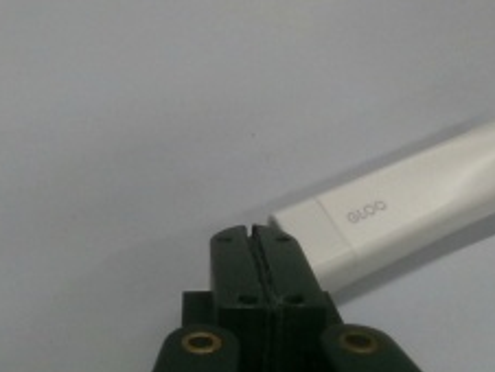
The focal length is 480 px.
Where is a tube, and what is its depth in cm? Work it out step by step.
Pixel: (436, 195)
Endpoints: (424, 151), (460, 228)
Apparent span = √((460 − 424)² + (228 − 151)²) = 85 px
Actual span ≈ 2.2 cm
Distance from the camera = focal length × actual span / apparent span = 480 × 2.2 / 85 = 12.4 cm
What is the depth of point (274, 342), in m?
0.076
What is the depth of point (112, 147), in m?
0.148
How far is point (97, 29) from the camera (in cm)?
17.6
